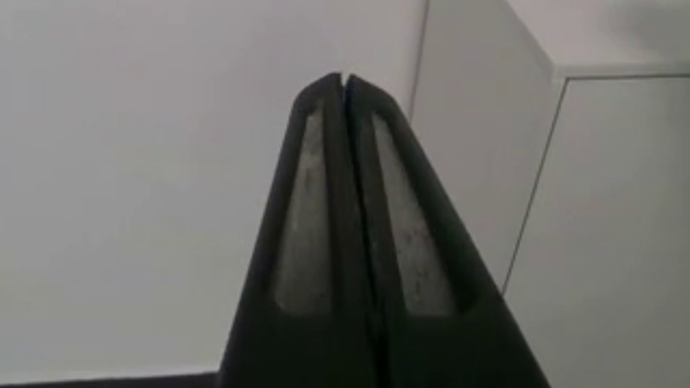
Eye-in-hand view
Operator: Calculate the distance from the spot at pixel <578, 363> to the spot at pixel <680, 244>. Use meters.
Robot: Looks like 0.144 meters.
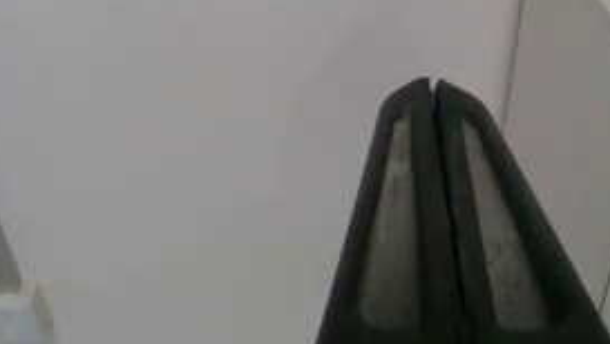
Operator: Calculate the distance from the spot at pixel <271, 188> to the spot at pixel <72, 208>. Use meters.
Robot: Looks like 0.207 meters.
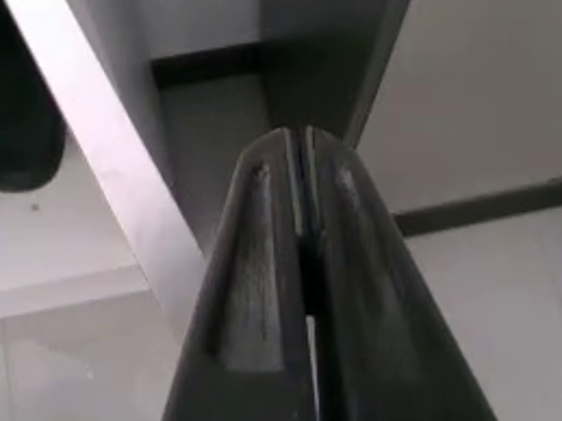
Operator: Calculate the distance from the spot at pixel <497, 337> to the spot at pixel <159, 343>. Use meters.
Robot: Looks like 0.485 meters.
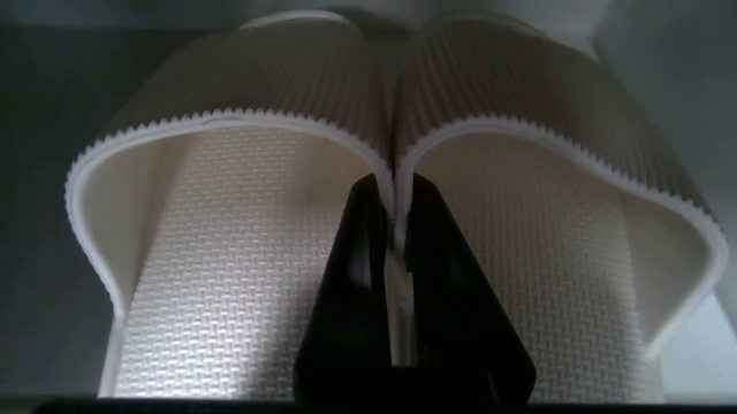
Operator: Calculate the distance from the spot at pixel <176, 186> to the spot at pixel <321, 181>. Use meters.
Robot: Looks like 0.095 meters.
